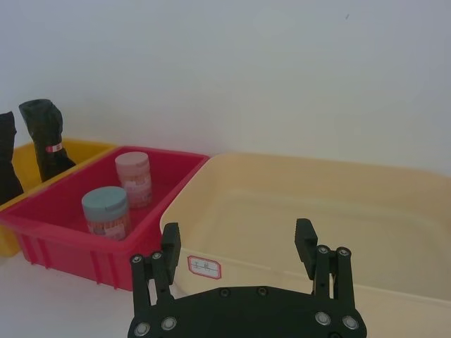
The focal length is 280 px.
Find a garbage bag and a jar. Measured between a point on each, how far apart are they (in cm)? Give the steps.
Garbage bag: at (43, 117), depth ≈ 41.4 cm
Jar: at (106, 204), depth ≈ 30.6 cm
Gap in the image plane ≈ 18.4 cm
Depth gap = 41.4 - 30.6 = 10.8 cm
Straight-line distance = √(gap in the image plane² + depth gap²) = √(18.4² + 10.8²) = 21.3 cm
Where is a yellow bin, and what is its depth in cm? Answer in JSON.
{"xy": [83, 151], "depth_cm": 52.4}
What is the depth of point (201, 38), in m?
0.41
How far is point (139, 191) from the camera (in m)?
0.43
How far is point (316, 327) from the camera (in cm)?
9.7
